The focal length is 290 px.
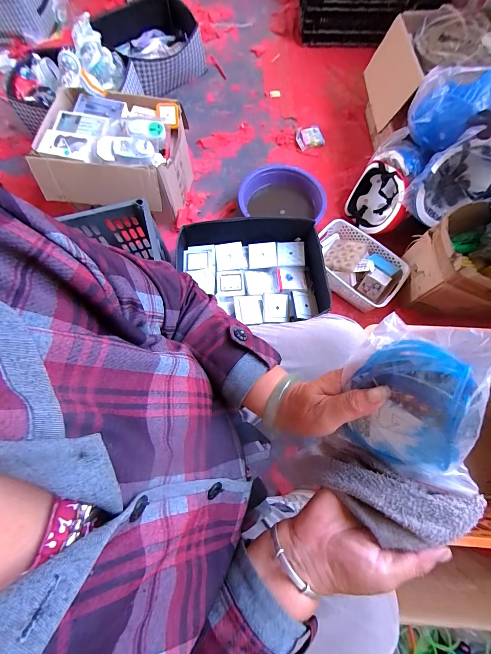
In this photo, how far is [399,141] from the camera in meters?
0.89

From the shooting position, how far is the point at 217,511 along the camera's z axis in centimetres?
27.9

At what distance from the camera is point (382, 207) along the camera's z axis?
3.365 feet

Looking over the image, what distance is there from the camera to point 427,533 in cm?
22.4

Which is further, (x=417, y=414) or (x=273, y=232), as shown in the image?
(x=273, y=232)

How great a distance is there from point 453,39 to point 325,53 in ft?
2.15

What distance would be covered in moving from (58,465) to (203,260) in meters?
0.79

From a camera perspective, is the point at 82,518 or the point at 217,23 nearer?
the point at 82,518

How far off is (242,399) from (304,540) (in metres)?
0.14

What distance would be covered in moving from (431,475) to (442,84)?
0.94 m

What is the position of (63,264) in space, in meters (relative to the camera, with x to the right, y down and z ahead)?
(-0.120, -0.041, 0.188)

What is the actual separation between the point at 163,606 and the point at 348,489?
6.81 inches

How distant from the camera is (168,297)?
319mm

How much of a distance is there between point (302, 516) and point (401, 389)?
0.509 ft

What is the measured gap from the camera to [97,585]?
0.17 metres

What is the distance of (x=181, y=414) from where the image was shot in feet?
0.86

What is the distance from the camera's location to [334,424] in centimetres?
24.9

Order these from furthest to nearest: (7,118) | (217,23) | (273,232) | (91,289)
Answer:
(217,23)
(7,118)
(273,232)
(91,289)

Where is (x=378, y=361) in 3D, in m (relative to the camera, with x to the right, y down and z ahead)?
(0.106, 0.028, 0.229)

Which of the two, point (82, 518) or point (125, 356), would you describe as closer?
point (82, 518)

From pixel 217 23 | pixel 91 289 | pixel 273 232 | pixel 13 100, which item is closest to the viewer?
pixel 91 289

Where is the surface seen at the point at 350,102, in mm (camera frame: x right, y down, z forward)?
(453, -969, 1236)

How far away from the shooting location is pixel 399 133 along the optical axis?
2.872ft
